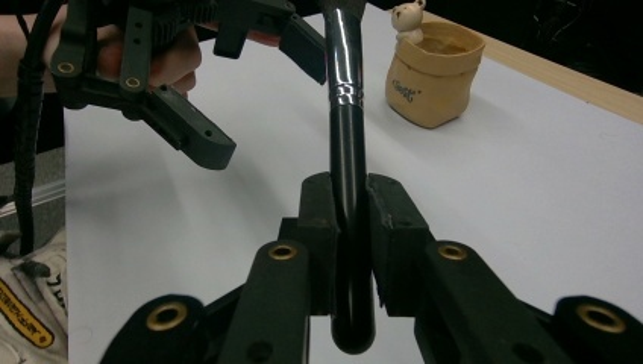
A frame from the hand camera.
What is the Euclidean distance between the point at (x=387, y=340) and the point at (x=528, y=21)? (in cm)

~173.1 centimetres.

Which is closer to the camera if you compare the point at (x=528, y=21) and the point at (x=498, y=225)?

The point at (x=498, y=225).

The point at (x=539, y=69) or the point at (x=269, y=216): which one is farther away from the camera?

The point at (x=539, y=69).

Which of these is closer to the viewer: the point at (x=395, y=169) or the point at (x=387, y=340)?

The point at (x=387, y=340).

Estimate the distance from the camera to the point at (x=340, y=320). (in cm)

~8.0 centimetres.

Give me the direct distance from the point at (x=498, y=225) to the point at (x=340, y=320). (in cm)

~20.3 centimetres.

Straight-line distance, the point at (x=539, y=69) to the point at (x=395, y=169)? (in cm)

~31.1 centimetres.

